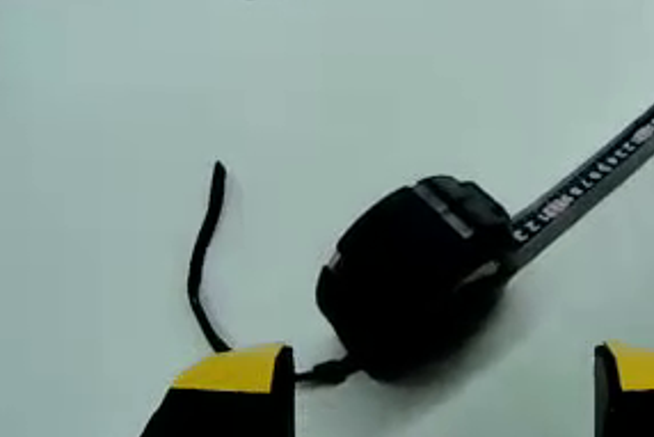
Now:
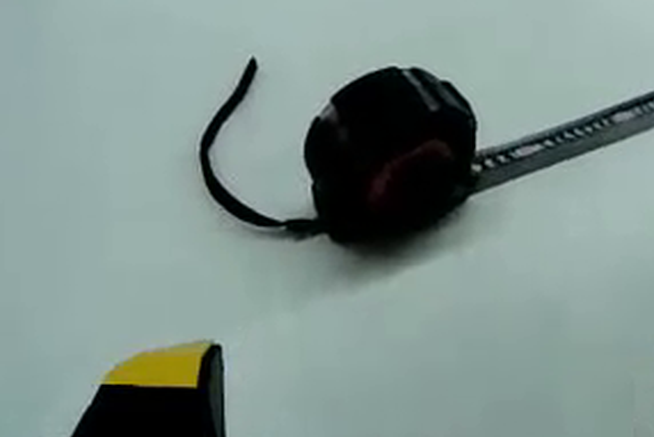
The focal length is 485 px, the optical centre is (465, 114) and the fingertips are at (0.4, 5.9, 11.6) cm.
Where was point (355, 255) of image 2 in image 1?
[400, 388]
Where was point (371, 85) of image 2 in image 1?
[382, 218]
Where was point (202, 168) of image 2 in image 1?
[197, 319]
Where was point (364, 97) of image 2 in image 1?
[376, 232]
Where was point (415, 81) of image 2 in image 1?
[435, 202]
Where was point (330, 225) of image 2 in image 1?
[364, 363]
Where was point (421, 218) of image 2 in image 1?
[464, 328]
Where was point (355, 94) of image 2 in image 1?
[364, 233]
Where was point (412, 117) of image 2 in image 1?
[444, 247]
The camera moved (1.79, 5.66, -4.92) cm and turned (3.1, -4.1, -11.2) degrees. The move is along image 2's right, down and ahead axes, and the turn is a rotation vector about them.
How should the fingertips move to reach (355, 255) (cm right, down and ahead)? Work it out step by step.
Same point in image 1: (400, 388)
Lens distortion: too large to triangulate
Depth by eye ≈ 24.5 cm
Right of the camera ≈ -5.8 cm
Down from the camera ≈ 7.4 cm
From the fingertips = (right, down, depth) - fingertips = (-5.8, 7.4, 24.5) - (0.4, 5.9, 11.6) = (-6.2, 1.5, 12.9) cm
Would closing now pinch that exact spot? no
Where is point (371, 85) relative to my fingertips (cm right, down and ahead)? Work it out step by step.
Same point in image 1: (382, 218)
Lens distortion: small
Without the rotation = (382, 218) rotated by (-3.1, 4.1, 11.2) degrees = (395, 229)
Parallax in y = 229 - 85 = 144 px
Pixels from centre = 229 - 114 = 115 px
Depth = (focal length · move down - pixels from centre · move ahead) / parallax = (485 · 5.66 - 115 · (-4.92)) / 144 = (2745.1 - (-565.8)) / 144 = 3310.9 / 144 = 23.0 cm
Right of the camera = (x - centre x) · depth / focal length = (371 - 465) · 23.0 / 485 = -4.5 cm
Down from the camera = (y - centre y) · depth / focal length = (85 - 114) · 23.0 / 485 = -1.4 cm
From the fingertips = (right, down, depth) - fingertips = (-4.5, -1.4, 23.0) - (0.4, 5.9, 11.6) = (-4.9, -7.3, 11.4) cm
Would closing now pinch that exact spot? no
